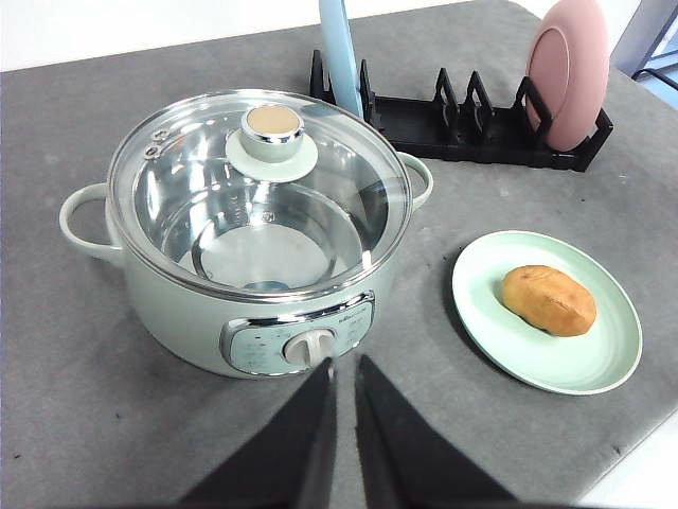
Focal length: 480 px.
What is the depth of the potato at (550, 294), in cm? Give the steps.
Physical span ≈ 6.1 cm
Opposite edges: (536, 325), (562, 272)
Span in the image = √((562 - 536)² + (325 - 272)²) = 59 px
Distance = focal length × physical span / span in the image = 480 × 6.1 / 59 = 49.6 cm
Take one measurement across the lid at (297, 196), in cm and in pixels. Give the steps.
Physical span ≈ 23.9 cm
Opposite edges: (109, 196), (410, 196)
Span in the image = 410 - 109 = 301 px
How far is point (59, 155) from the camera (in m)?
0.579
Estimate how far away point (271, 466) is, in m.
0.079
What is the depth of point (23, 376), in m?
0.406
